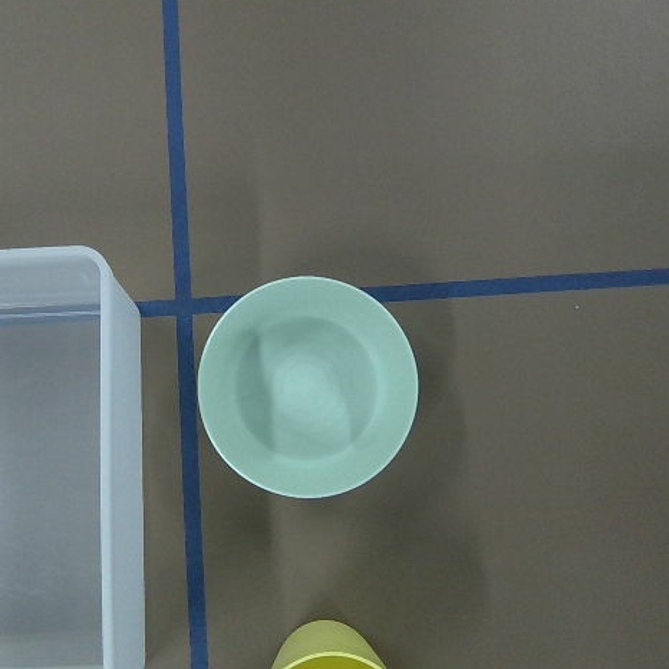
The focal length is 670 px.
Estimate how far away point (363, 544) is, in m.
0.395
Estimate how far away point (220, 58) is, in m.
0.429
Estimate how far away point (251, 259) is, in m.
0.415
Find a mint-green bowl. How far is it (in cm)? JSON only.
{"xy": [307, 375], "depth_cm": 40.4}
